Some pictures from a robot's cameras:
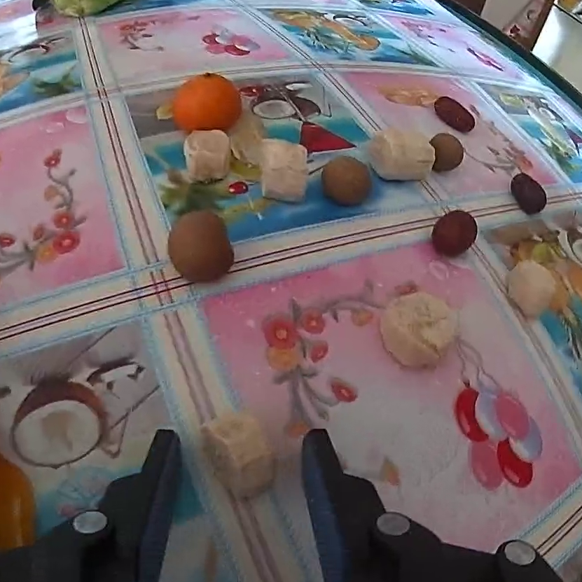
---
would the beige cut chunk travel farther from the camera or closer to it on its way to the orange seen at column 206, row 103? farther
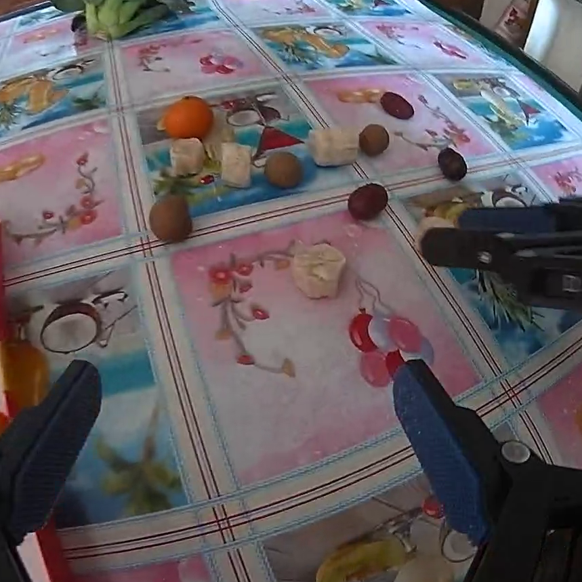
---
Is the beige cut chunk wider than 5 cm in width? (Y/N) N
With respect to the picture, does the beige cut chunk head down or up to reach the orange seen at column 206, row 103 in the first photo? up
